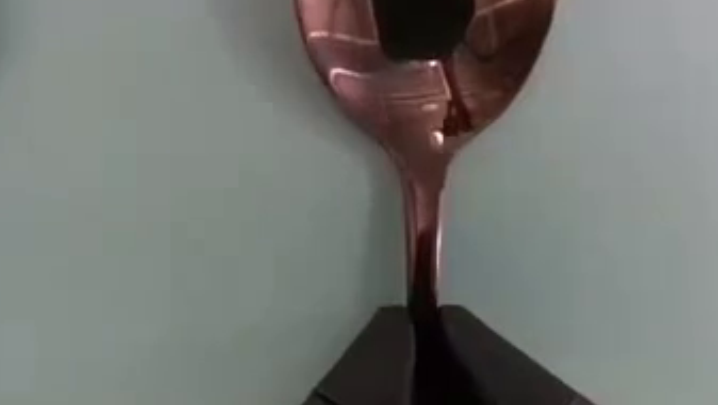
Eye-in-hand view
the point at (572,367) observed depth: 0.103 meters
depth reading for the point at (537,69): 0.103 meters
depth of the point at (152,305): 0.106 meters
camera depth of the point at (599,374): 0.103 meters
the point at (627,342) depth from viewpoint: 0.102 meters
